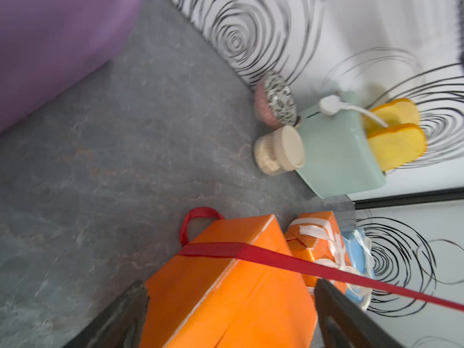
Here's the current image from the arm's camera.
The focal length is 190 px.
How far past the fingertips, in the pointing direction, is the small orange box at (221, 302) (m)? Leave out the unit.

0.031

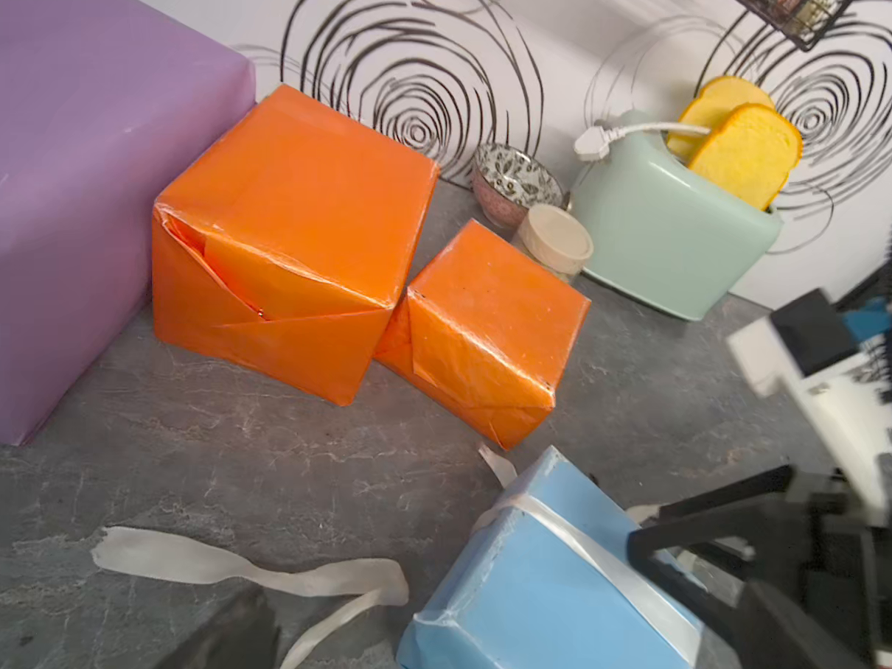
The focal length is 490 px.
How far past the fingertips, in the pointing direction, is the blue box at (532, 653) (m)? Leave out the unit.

0.085

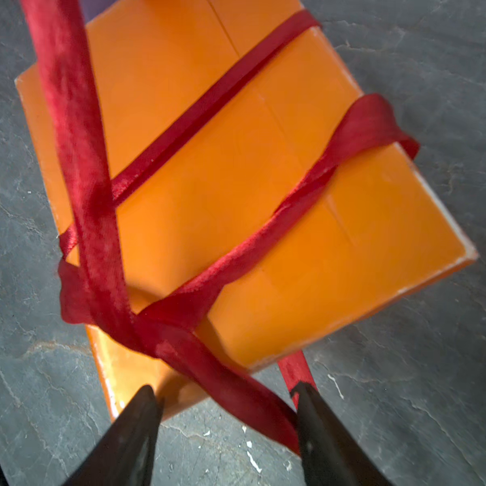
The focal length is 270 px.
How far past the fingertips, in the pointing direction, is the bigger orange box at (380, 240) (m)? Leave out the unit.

0.020

